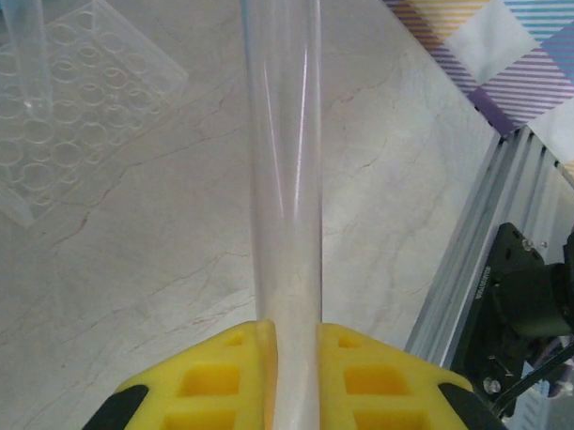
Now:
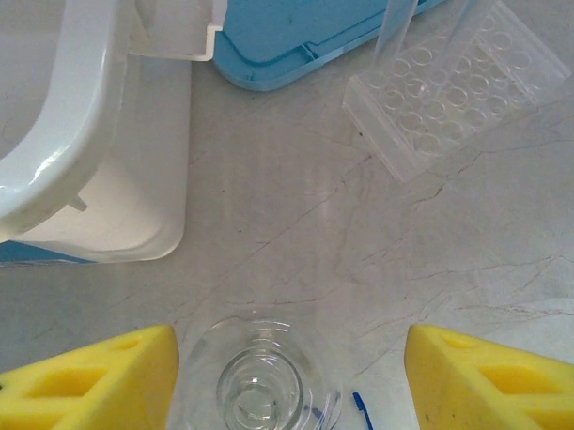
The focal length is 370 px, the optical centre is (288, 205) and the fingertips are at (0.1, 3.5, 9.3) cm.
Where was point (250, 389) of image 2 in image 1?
out of view
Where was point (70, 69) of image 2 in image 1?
out of view
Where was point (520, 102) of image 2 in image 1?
[157, 106]
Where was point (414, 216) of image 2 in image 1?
[56, 262]
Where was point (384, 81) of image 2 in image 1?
out of view
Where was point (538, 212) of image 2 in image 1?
[197, 216]
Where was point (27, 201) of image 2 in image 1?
out of view
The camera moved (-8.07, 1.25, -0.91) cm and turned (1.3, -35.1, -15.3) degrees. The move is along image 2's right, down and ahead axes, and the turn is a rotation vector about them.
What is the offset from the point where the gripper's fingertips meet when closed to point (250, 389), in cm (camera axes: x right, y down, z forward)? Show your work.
Match in image 1: out of view, so can't triangulate
Estimated depth ≈ 17.2 cm
Right of the camera = (x - centre x) · depth / focal length = (250 - 288) · 17.2 / 370 = -1.8 cm
Down from the camera = (y - centre y) · depth / focal length = (389 - 205) · 17.2 / 370 = 8.6 cm
From the fingertips = (right, down, depth) - fingertips = (-1.8, 8.6, 17.2) - (0.1, 3.5, 9.3) = (-1.9, 5.1, 7.9) cm
Between the fingers? no
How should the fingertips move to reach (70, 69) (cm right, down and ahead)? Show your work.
Match in image 1: out of view, so can't triangulate
Estimated depth ≈ 8.4 cm
Right of the camera = (x - centre x) · depth / focal length = (70 - 288) · 8.4 / 370 = -4.9 cm
Down from the camera = (y - centre y) · depth / focal length = (69 - 205) · 8.4 / 370 = -3.1 cm
From the fingertips = (right, down, depth) - fingertips = (-4.9, -3.1, 8.4) - (0.1, 3.5, 9.3) = (-5.0, -6.6, -0.9) cm
Between the fingers? no
